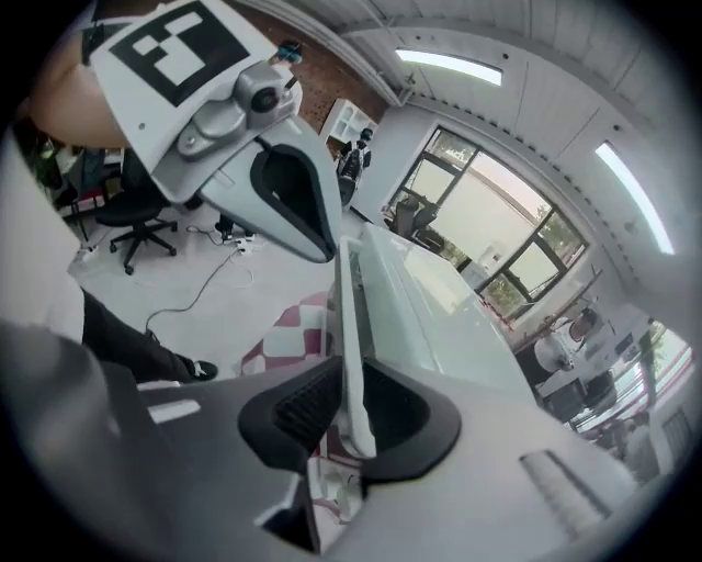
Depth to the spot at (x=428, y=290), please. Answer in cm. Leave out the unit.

22.4

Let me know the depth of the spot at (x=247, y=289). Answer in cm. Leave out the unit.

114.9

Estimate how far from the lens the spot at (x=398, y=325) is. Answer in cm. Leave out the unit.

15.3

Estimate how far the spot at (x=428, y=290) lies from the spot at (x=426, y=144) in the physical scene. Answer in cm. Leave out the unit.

374.4

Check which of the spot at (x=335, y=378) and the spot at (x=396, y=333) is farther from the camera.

spot at (x=396, y=333)

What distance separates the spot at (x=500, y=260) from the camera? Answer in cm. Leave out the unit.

227.2

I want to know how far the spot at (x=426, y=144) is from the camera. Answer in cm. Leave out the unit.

260.8

